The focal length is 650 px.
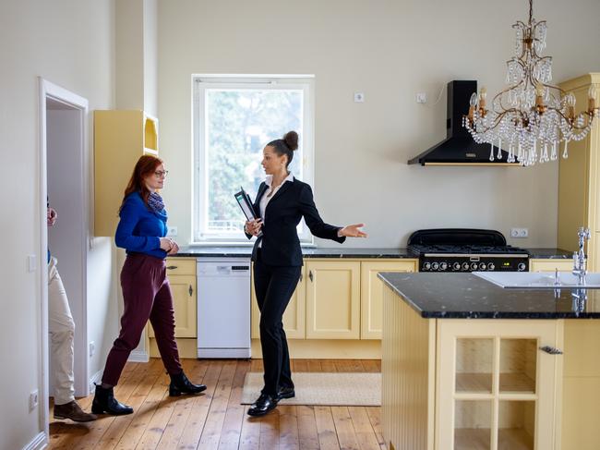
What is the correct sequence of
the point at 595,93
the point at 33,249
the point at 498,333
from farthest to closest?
1. the point at 595,93
2. the point at 33,249
3. the point at 498,333

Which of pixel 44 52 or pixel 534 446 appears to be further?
pixel 44 52

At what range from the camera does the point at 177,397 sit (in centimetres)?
414

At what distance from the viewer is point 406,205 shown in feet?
18.0

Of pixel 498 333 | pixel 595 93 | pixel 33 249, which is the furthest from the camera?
pixel 595 93

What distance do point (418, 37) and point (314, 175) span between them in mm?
1441

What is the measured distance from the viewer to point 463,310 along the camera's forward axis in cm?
242

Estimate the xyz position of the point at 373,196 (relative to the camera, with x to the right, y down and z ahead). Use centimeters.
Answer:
(62, -24, 547)

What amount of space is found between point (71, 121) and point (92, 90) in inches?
14.9

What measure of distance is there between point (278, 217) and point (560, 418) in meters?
1.93

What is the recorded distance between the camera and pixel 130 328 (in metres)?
3.78

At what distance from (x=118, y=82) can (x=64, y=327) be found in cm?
209

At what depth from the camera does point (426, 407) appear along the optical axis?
2449mm

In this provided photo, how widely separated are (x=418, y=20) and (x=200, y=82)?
1904 mm

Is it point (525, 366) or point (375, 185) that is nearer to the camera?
point (525, 366)

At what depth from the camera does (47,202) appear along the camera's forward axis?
365 cm

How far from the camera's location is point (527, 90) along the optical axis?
3.38 metres

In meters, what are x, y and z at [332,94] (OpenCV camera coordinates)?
(0.27, -1.09, 5.42)

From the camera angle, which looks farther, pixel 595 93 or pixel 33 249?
pixel 595 93

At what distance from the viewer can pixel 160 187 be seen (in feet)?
12.7

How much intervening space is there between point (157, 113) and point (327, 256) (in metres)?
1.88

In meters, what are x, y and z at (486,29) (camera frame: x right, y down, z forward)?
(1.57, -1.64, 5.42)

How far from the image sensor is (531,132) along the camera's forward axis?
333cm
